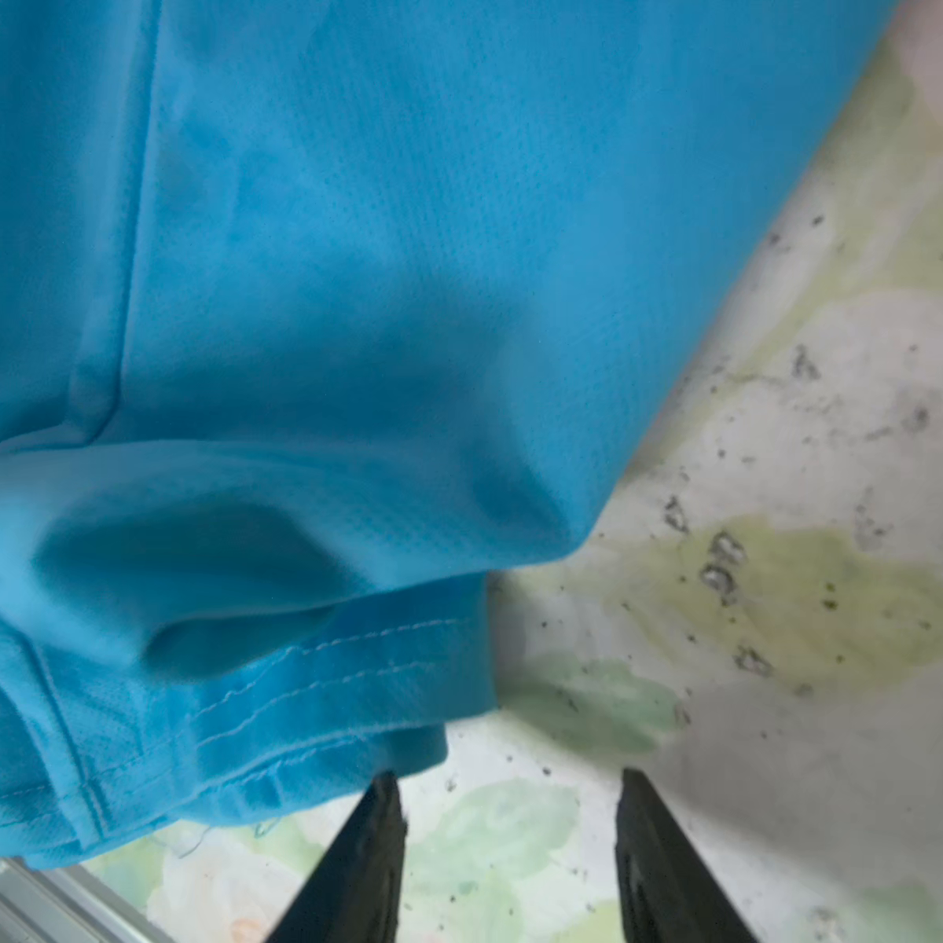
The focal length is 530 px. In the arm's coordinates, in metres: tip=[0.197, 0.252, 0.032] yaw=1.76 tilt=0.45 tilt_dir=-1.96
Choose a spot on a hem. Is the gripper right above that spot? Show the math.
Hem: at (341, 717)
Going straight down, the gripper lands at: (540, 727)
Offset right in the picture ≈ -0.028 m
Offset up in the picture ≈ 0.014 m
Picture right, in the arm's axes = (cos(yaw), sin(yaw)) = (cos(1.76), sin(1.76)) = (-0.188, 0.982)
Picture up, in the arm's axes = (-sin(yaw), cos(yaw)) = (-0.982, -0.188)
Move = offset right × picture right + offset up × picture up = -0.028 × (-0.188, 0.982) + 0.014 × (-0.982, -0.188) = (-0.008, -0.030) m
New position = tip + move = (0.197, 0.252) + (-0.008, -0.030) = (0.189, 0.222) m
Distance to move = √((-0.008)² + (-0.030)²) = 0.031 m
Lined up (within 0.02 m)? 0.031 ≥ 0.02, so no
